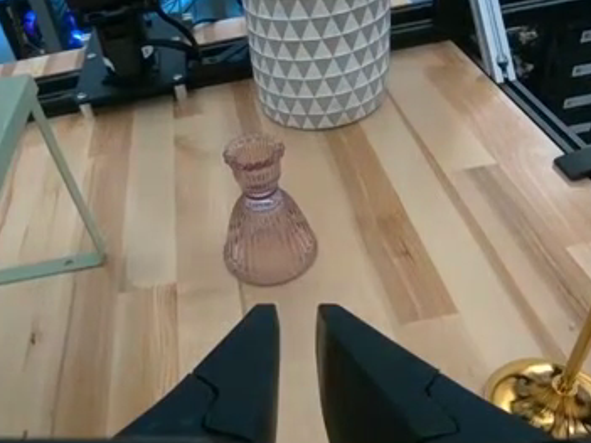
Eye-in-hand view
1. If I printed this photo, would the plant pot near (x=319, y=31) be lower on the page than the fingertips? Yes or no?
no
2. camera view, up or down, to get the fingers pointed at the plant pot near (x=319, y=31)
up
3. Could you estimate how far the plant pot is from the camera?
about 45.4 cm
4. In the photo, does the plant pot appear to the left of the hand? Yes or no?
no
